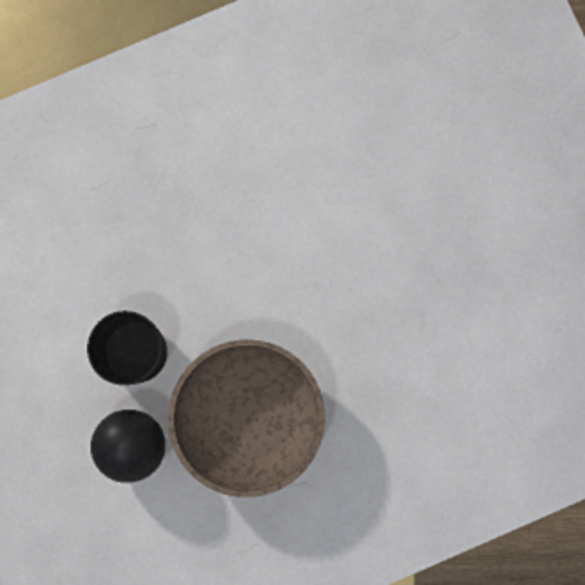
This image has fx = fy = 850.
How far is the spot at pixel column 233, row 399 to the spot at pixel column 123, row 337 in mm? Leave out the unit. 77
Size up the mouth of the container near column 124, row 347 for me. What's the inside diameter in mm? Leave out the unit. 40
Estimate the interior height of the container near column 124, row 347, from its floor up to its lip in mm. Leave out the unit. 25
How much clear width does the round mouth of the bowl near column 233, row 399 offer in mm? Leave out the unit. 83
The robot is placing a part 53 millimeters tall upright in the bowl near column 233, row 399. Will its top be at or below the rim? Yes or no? no
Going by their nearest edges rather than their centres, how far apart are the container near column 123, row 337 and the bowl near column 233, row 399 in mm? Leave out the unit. 15
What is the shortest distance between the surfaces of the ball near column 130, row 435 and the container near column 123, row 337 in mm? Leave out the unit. 14
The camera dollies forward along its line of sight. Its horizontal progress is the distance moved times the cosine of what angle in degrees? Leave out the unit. 80
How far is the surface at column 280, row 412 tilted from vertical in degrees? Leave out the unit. 90
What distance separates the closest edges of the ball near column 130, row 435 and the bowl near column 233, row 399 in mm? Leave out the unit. 6
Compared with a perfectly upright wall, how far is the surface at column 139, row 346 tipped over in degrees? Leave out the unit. 90
